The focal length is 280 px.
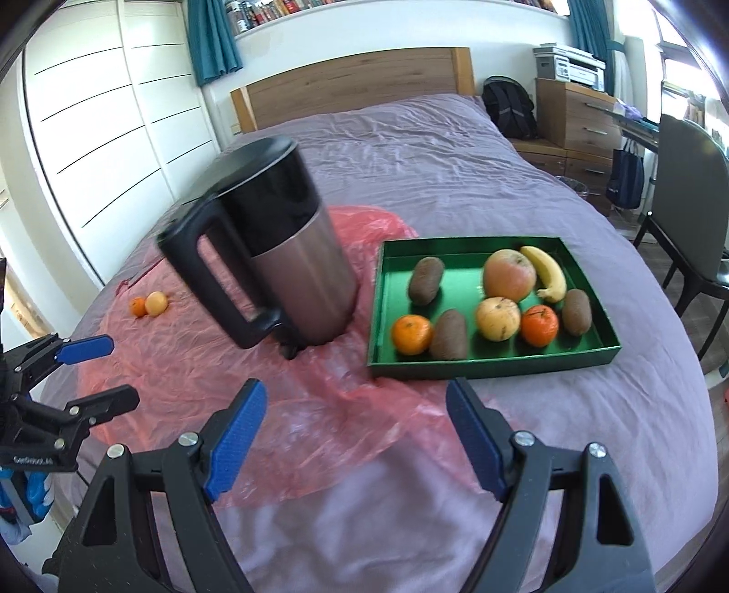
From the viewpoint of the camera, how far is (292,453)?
22.9cm

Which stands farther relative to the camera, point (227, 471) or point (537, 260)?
point (537, 260)

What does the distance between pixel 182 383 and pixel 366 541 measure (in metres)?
0.305

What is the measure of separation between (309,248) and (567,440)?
315 millimetres

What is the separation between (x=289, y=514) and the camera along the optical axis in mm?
198

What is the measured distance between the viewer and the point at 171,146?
121.1cm

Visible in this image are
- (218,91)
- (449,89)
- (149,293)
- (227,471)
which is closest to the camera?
(227,471)

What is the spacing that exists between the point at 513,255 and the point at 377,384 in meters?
0.225

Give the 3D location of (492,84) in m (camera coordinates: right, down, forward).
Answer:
(0.817, -1.320, 1.135)

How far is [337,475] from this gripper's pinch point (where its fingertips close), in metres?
0.134

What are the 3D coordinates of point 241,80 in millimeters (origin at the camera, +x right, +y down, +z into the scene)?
(-783, -1534, 1332)

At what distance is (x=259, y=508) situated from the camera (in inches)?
8.05

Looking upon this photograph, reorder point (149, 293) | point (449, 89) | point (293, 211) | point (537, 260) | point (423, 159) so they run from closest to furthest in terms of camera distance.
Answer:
point (293, 211), point (537, 260), point (149, 293), point (423, 159), point (449, 89)

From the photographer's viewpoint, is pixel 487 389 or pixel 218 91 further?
pixel 218 91

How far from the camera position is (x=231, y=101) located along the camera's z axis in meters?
1.448

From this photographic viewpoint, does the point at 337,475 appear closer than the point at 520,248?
Yes

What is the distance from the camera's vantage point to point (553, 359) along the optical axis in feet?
0.754

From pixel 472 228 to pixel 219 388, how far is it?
457mm

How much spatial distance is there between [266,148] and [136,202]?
137.3 cm

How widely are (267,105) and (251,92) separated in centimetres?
16.1

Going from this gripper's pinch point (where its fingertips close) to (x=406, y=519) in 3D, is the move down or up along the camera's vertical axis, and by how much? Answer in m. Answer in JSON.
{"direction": "down", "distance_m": 0.136}

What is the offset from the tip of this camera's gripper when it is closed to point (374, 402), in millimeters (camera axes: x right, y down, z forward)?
(16, 51, 117)

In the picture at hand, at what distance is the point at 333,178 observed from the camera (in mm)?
747

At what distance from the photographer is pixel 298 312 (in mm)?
311

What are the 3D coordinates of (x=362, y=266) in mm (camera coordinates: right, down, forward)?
(9, -55, 391)

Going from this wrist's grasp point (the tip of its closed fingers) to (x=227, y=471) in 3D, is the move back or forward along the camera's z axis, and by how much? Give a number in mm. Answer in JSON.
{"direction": "back", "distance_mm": 59}

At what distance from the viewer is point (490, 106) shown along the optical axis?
1180mm
